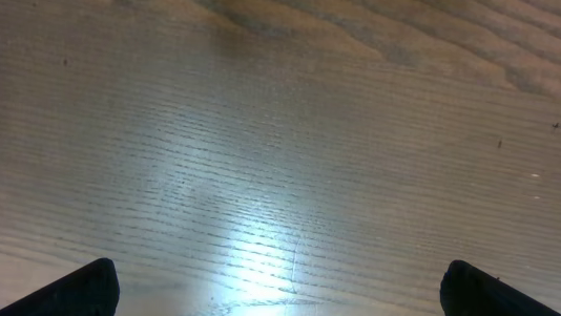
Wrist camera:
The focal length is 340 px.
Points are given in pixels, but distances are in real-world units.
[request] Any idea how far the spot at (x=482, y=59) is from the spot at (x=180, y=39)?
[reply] 18.9 centimeters
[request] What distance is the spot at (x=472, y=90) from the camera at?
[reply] 22.3 centimeters
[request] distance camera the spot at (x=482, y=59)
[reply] 21.7 centimeters
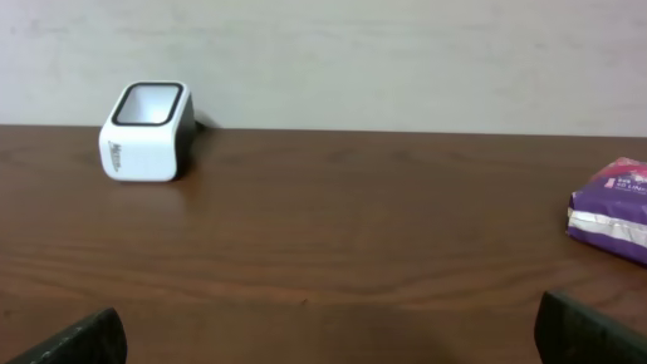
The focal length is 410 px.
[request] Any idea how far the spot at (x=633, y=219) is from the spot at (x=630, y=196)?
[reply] 2.0 centimeters
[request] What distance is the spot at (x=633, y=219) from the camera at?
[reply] 34.8 centimeters
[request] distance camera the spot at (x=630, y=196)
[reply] 35.4 centimeters
